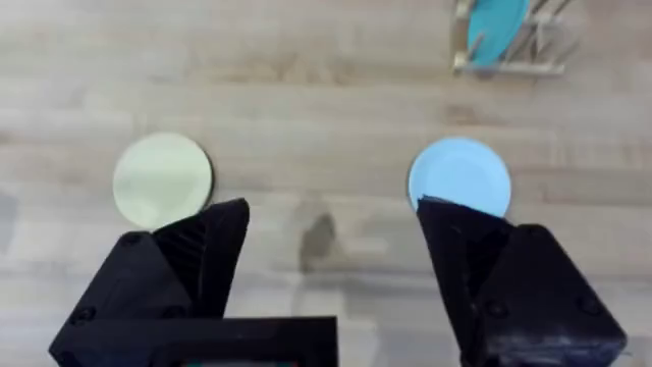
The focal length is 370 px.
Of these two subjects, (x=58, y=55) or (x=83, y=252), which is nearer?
(x=83, y=252)

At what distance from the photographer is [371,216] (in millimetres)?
427

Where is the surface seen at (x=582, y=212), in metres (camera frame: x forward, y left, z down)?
(0.423, -0.286, 0.039)

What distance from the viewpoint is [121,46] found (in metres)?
0.47

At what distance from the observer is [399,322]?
1.341 ft

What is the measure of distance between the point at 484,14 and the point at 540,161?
182 mm

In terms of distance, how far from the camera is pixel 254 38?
0.47 meters

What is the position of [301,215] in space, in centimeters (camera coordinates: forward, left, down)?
(42.9, 3.4, 4.3)

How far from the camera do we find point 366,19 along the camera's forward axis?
47.2 cm

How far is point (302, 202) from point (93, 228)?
0.24 metres

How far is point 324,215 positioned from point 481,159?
192 millimetres

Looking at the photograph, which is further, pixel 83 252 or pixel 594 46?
pixel 594 46

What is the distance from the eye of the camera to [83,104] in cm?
45.8

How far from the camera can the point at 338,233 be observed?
1.394 ft

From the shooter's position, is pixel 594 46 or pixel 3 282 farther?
pixel 594 46

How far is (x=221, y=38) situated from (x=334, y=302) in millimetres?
350

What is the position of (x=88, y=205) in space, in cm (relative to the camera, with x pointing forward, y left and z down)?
(43.6, 28.4, 3.2)

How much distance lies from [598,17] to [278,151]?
1.420ft

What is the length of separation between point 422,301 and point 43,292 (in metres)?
0.43

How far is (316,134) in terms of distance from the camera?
1.461 feet

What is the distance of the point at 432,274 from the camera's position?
0.42 meters
